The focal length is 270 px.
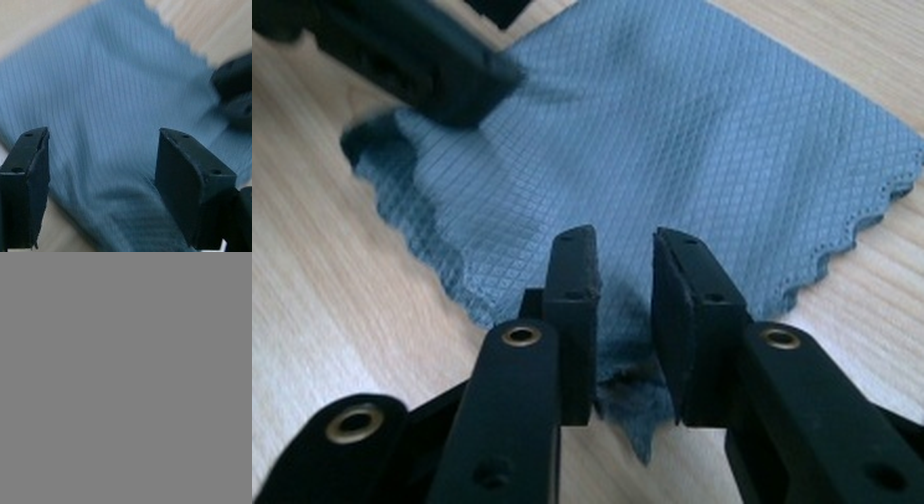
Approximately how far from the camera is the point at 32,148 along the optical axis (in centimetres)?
8.0

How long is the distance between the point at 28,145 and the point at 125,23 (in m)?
0.113

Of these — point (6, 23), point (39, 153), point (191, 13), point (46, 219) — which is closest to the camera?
point (39, 153)

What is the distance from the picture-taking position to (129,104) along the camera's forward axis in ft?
0.457

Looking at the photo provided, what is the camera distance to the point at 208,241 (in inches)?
3.01

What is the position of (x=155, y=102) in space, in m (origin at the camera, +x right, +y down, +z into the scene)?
(0.015, -0.012, 0.145)

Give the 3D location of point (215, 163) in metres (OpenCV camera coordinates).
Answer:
(0.024, 0.010, 0.078)

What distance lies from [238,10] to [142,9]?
0.076 m

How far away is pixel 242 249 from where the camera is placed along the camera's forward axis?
67mm

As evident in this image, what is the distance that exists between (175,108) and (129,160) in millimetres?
45

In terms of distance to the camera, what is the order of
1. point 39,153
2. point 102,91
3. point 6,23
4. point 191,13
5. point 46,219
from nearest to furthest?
point 39,153, point 46,219, point 102,91, point 6,23, point 191,13

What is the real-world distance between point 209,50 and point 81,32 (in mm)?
83

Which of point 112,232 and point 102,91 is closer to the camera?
point 112,232

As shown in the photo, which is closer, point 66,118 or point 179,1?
point 66,118

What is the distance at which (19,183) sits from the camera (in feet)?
0.214

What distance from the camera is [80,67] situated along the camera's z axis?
0.147 metres

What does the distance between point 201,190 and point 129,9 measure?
13.6 centimetres

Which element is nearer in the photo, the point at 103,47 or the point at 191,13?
the point at 103,47

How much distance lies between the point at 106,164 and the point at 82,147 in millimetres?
13

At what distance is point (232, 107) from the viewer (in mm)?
135

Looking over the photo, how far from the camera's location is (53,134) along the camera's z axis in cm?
11.8

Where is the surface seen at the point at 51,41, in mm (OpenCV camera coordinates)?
(-42, -48, 148)

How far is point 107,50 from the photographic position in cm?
15.8
